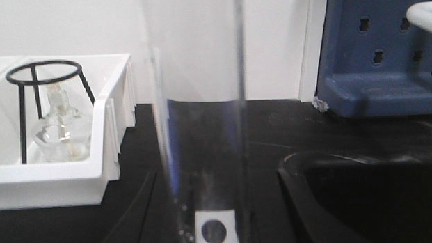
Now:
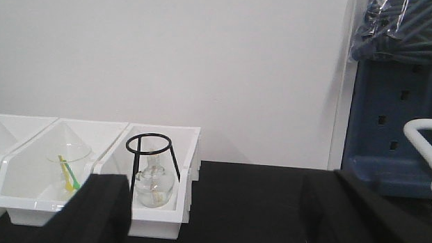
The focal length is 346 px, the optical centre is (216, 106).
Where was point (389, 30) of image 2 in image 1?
out of view
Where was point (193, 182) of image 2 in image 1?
[127, 128]
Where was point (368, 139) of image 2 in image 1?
[348, 52]
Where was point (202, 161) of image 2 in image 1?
[140, 104]
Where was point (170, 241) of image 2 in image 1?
[91, 207]
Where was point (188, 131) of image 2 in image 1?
[112, 59]
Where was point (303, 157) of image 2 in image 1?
[269, 86]
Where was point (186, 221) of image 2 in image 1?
[115, 177]
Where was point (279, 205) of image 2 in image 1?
[245, 143]
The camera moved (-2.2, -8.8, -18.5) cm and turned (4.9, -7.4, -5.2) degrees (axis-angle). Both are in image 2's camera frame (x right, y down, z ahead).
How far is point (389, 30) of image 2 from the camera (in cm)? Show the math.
Match in image 1: out of view, so can't triangulate
Depth ≈ 59.4 cm
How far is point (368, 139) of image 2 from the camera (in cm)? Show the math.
Match in image 1: (348, 52)
Lens distortion: small
Without the rotation = (348, 52) rotated by (-4.9, 7.4, 5.2) degrees = (404, 94)
Disparity in y = 94 - 139 = -45 px
Pixels from centre = 94 - 106 = -12 px
Depth = (focal length × move down - pixels from centre × move ahead) / disparity = (346 × (-8.8) - (-12) × (-18.5)) / (-45) = (-3044.8 - 222) / (-45) = -3266.8 / (-45) = 72.6 cm
